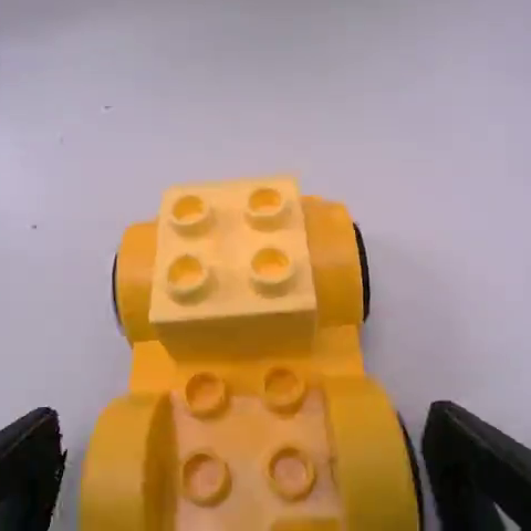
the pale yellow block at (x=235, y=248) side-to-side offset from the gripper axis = left by 0.2 cm
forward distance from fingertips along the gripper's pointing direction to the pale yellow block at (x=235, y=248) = 1.1 cm
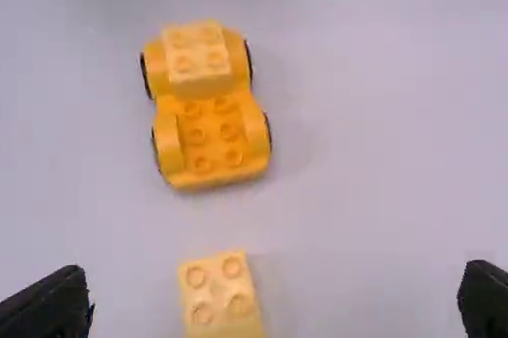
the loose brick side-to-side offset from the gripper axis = left by 2.4 cm
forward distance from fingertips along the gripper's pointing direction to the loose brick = 4.9 cm
